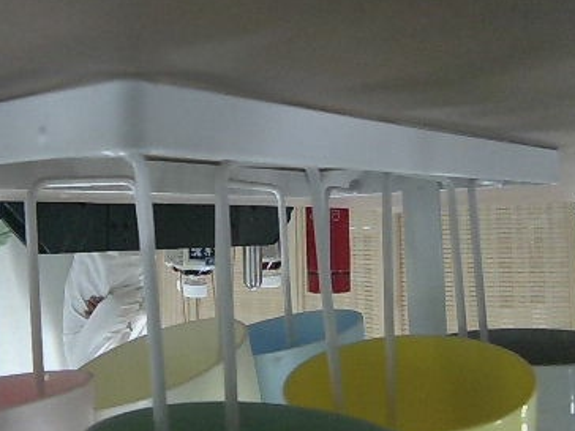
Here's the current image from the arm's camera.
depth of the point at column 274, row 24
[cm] 10.8
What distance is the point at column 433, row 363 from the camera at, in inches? 9.8
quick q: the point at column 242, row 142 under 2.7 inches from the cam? No.
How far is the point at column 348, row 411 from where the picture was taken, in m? 0.241
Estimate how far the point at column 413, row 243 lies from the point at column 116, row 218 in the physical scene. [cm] 42.7
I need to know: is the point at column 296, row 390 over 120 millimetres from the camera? Yes.
